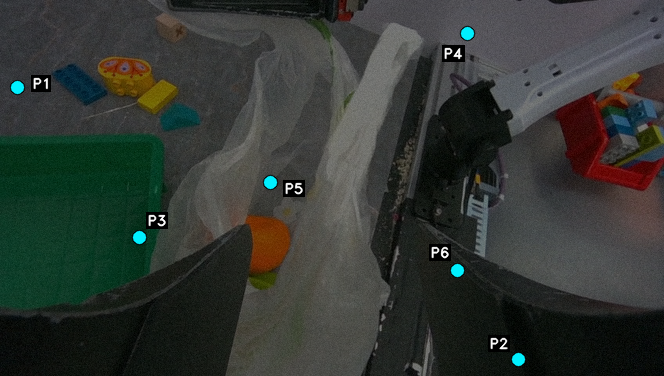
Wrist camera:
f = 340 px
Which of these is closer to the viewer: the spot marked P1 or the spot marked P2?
spot marked P2
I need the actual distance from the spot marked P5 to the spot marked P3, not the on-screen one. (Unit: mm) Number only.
163
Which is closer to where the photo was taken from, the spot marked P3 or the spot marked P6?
spot marked P6
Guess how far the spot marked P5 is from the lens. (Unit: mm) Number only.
446
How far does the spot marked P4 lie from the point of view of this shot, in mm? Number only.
652
